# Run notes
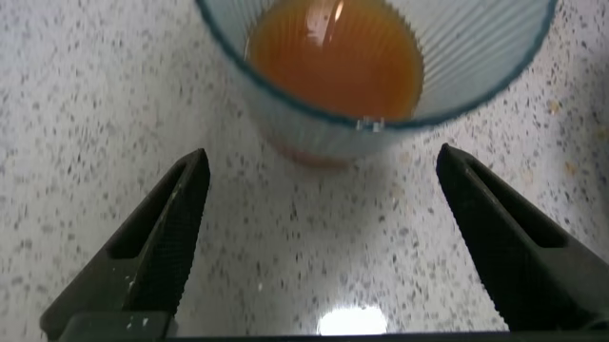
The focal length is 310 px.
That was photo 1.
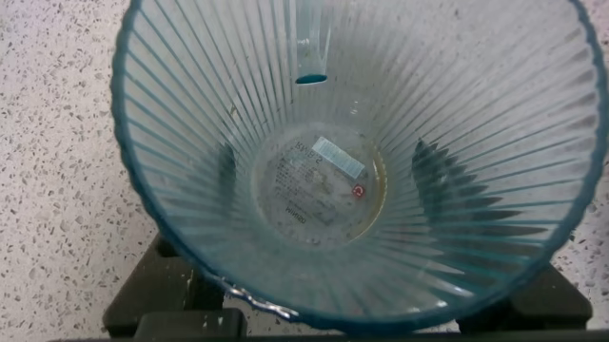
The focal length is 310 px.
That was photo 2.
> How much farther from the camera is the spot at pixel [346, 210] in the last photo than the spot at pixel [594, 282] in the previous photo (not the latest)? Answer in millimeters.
73 mm
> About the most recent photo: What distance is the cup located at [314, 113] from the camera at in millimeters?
146 mm
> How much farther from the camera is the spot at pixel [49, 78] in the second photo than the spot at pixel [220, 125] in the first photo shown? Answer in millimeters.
35 mm
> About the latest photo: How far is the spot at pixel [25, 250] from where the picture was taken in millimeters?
175 mm
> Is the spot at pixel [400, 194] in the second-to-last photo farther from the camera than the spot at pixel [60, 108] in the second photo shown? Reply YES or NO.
NO
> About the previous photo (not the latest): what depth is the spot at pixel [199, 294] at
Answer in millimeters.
156 mm
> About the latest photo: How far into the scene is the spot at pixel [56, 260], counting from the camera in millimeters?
170 mm
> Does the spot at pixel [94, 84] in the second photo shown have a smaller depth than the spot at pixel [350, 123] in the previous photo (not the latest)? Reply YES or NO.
NO
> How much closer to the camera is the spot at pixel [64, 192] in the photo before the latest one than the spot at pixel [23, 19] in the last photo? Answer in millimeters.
63 mm
